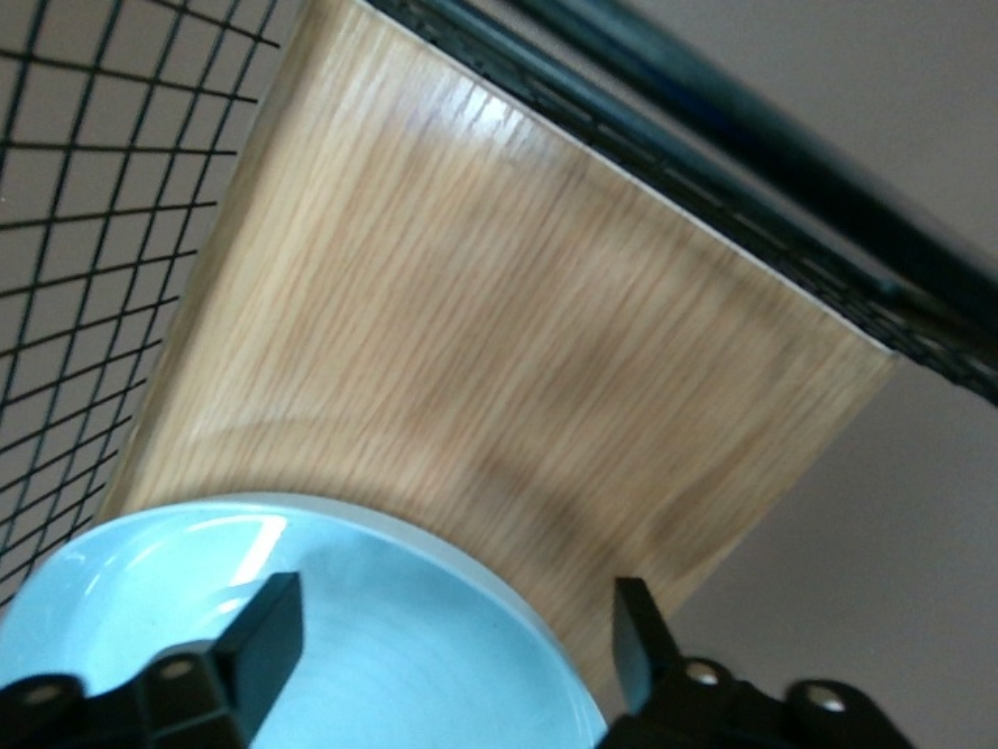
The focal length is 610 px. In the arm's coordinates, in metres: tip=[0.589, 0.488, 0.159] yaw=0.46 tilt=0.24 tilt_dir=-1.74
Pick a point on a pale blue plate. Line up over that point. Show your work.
Pale blue plate: at (428, 656)
Going straight down, the gripper lands at: (463, 596)
Offset right in the picture ≈ -0.010 m
Offset up in the picture ≈ -0.020 m
Picture right, in the arm's axes = (cos(yaw), sin(yaw)) = (cos(0.46), sin(0.46)) = (0.896, 0.444)
Picture up, in the arm's axes = (-sin(yaw), cos(yaw)) = (-0.444, 0.896)
Move = offset right * picture right + offset up * picture up = -0.010 * (0.896, 0.444) + (-0.020) * (-0.444, 0.896) = (0.000, -0.022) m
Target = tip + move = (0.589, 0.488) + (0.000, -0.022) = (0.589, 0.466) m
Distance to move = sqrt(0.000^2 + (-0.022)^2) = 0.022 m
Lined up before the move (within 0.02 m)? 0.022 >= 0.02, so no
